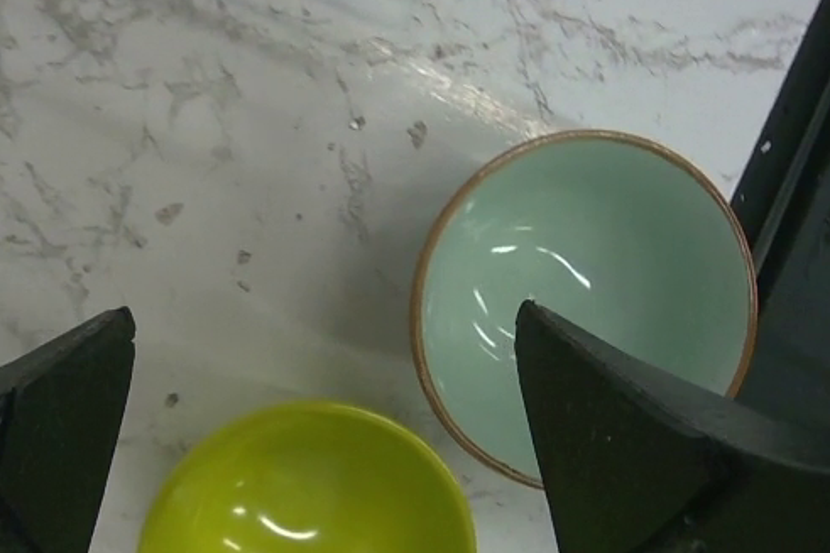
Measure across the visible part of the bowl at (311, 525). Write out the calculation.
Real size ≈ 10.6 cm
Edges: (146, 523), (470, 523)
Apparent size = 470 − 146 = 324 px
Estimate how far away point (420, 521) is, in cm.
23.7
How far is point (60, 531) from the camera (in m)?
0.11
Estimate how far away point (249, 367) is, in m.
0.27
